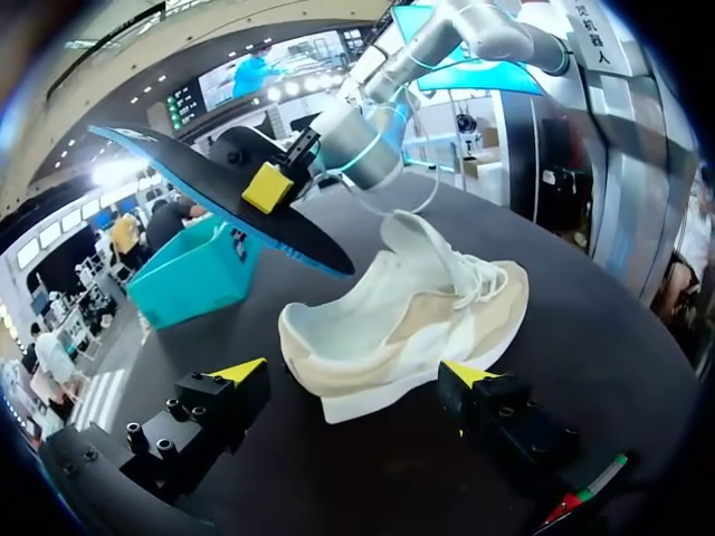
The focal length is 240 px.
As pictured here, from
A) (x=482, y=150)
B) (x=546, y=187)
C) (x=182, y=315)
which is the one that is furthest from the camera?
(x=482, y=150)

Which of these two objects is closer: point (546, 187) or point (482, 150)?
point (546, 187)

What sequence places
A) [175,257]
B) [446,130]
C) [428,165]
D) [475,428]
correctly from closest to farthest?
1. [475,428]
2. [175,257]
3. [446,130]
4. [428,165]

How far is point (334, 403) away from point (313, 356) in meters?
0.074

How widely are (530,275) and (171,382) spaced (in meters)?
0.620

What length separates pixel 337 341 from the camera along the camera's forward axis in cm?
19.7

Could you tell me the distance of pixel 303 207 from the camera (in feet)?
2.995

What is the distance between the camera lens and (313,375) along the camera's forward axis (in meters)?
0.172

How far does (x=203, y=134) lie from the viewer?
4423 mm

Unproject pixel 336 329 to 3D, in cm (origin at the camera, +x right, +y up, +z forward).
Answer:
(-1.6, -5.0, 20.9)

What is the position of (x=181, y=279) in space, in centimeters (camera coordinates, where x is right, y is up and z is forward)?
(-35.0, -1.2, 38.4)

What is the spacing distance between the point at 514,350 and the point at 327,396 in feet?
0.684

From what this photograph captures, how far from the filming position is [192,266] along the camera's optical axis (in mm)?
377

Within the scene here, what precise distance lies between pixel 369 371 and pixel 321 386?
0.145 feet

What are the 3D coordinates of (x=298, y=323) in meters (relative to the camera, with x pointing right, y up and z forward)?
(-0.045, -0.040, 0.184)

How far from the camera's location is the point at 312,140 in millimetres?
195

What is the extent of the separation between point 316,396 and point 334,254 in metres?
0.172

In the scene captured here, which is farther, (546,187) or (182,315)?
(546,187)

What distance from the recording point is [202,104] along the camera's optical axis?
394.6 centimetres

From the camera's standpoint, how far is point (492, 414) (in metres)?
0.055

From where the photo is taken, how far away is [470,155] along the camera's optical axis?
1819mm

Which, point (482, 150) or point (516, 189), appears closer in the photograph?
point (516, 189)

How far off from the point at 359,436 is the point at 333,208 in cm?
71.7
